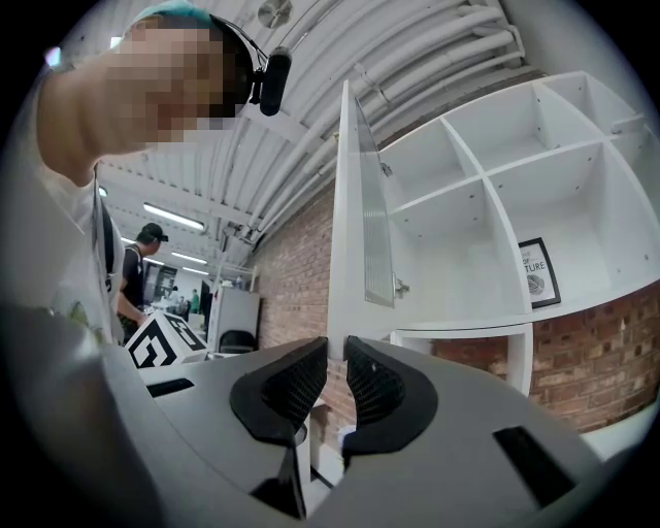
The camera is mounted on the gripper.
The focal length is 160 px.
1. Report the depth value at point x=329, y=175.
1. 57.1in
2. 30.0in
1
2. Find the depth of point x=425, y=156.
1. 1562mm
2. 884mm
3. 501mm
3
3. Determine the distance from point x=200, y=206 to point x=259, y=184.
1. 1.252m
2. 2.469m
1
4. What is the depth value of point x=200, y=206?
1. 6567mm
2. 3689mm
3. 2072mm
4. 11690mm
3
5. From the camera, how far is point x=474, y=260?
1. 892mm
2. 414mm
2
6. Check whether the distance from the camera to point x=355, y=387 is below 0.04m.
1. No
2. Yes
1
